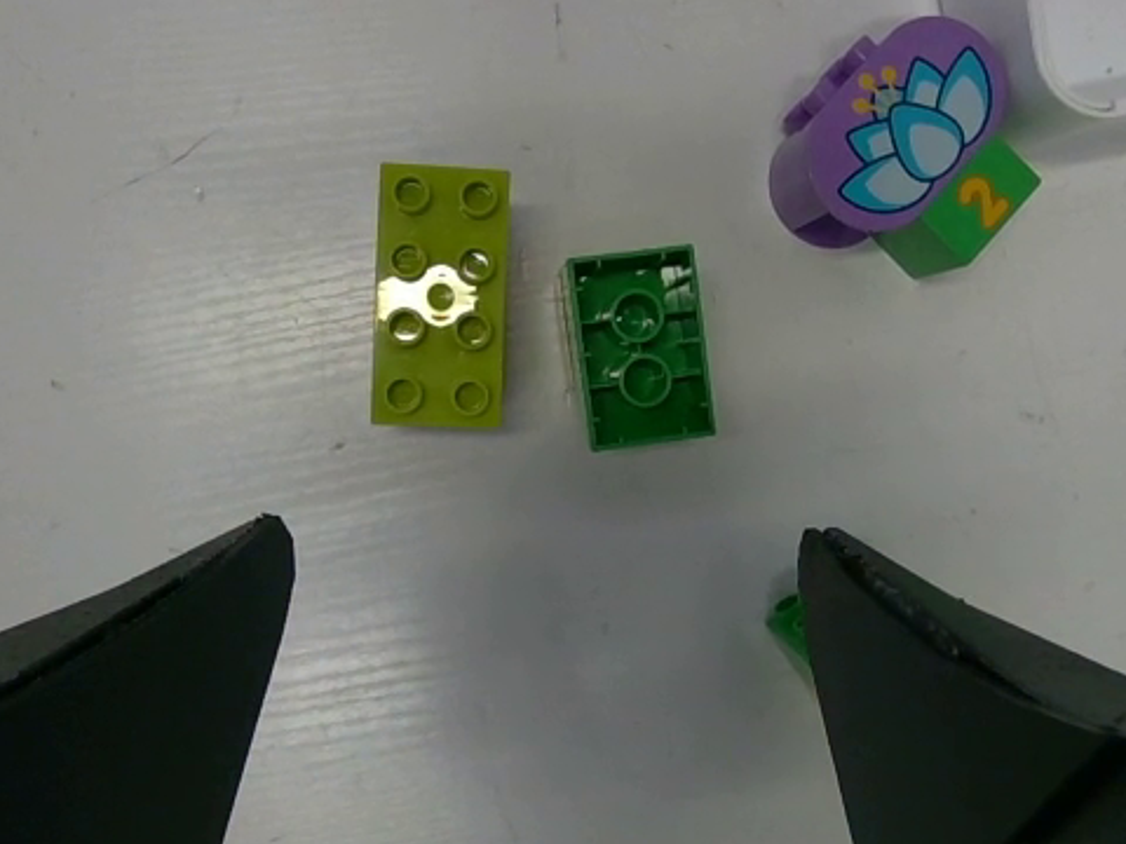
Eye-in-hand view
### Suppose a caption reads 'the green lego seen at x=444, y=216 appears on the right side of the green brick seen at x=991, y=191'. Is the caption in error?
Yes.

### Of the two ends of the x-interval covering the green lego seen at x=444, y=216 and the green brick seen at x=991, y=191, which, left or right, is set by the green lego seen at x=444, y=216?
Left.

